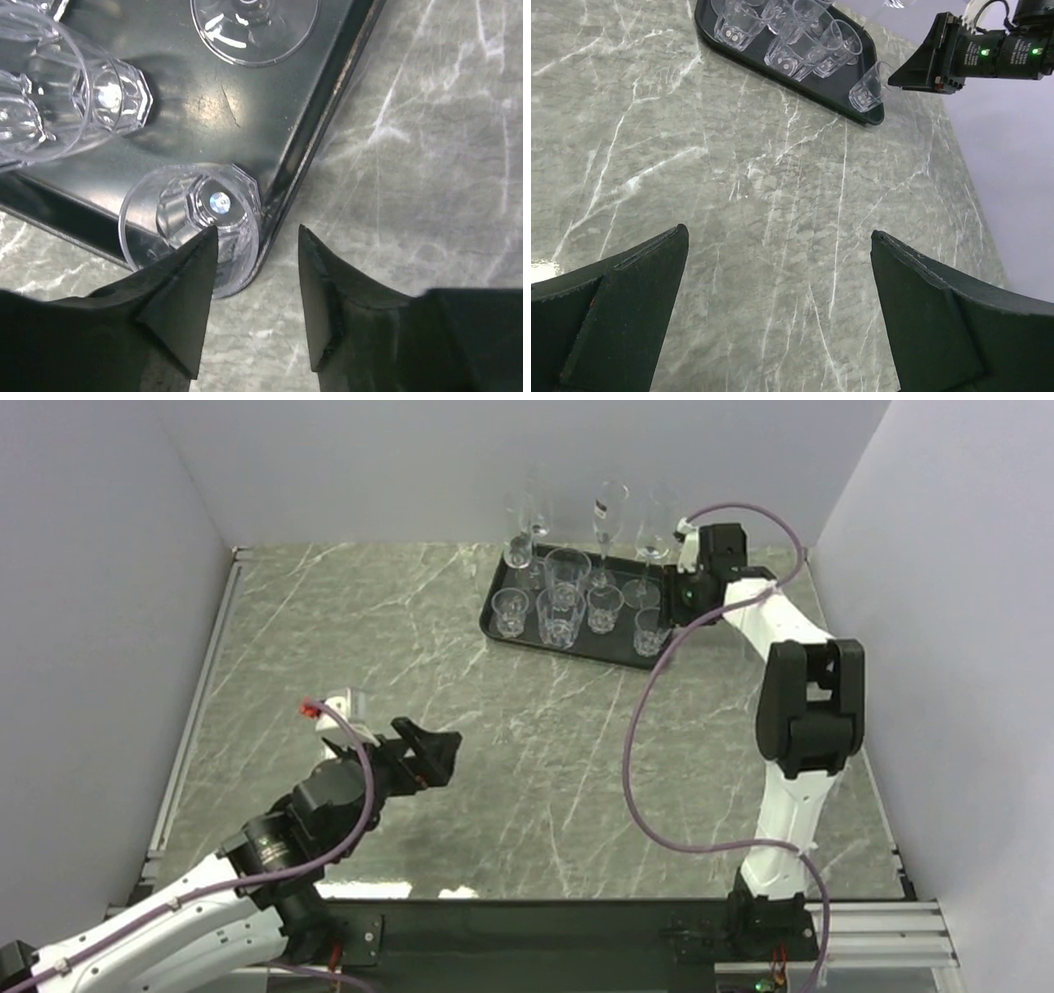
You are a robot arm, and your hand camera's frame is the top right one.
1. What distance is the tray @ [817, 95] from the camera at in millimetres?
Approx. 485mm
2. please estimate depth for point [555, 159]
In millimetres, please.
Approx. 276mm
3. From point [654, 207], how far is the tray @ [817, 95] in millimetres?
Approx. 298mm
